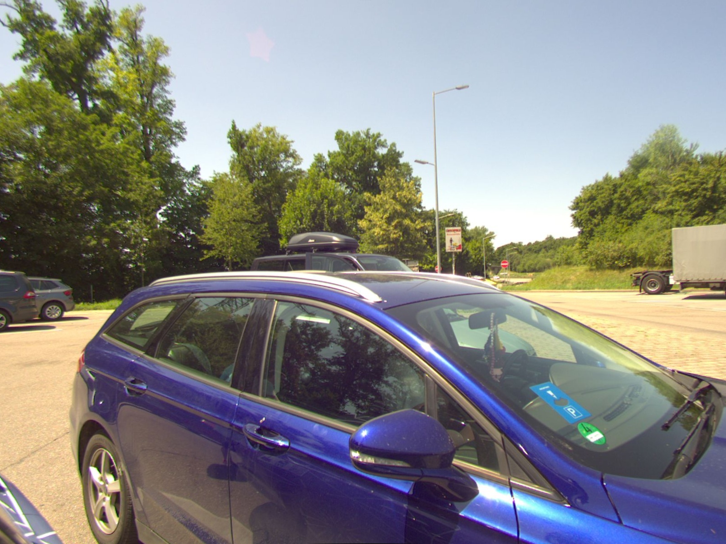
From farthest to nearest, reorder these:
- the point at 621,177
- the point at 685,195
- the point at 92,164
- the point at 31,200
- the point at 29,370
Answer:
1. the point at 621,177
2. the point at 685,195
3. the point at 92,164
4. the point at 31,200
5. the point at 29,370

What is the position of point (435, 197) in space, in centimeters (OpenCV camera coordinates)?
(436, -431, 2707)

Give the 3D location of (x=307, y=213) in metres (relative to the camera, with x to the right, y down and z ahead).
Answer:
(-4.14, -4.22, 33.78)

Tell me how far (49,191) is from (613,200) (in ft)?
152

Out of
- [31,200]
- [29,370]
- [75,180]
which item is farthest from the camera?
[75,180]

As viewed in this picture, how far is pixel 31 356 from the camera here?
8.75m

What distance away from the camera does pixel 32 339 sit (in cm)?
1135

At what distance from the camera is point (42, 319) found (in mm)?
15835

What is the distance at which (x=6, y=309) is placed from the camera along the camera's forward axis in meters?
13.0

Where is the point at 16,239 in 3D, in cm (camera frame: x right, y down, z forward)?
(-1879, -171, 2479)

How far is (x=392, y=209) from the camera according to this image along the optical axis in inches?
938

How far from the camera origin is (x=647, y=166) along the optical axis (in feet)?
155

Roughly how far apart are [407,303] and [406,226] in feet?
70.9

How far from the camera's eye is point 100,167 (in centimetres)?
2665

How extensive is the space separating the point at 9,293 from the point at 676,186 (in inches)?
1727

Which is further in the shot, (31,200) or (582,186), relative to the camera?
(582,186)

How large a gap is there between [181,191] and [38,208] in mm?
15751

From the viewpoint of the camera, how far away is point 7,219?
2497 cm

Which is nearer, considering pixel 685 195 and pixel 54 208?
pixel 54 208

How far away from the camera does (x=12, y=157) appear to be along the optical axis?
26906 millimetres

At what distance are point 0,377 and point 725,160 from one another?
5246 centimetres

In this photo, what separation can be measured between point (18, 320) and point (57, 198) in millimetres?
19803
